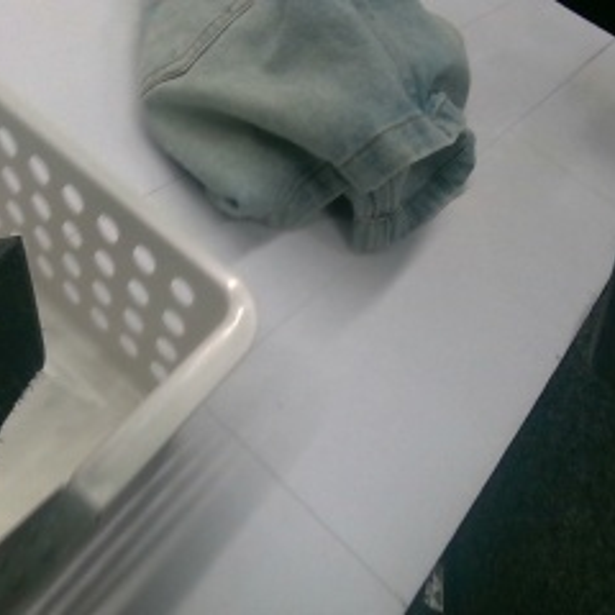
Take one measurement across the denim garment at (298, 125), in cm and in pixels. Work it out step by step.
Real span ≈ 15.9 cm
Edges: (147, 125), (465, 125)
Apparent span = 465 - 147 = 318 px
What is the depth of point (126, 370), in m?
0.21
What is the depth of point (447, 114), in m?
0.28
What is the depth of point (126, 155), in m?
0.28
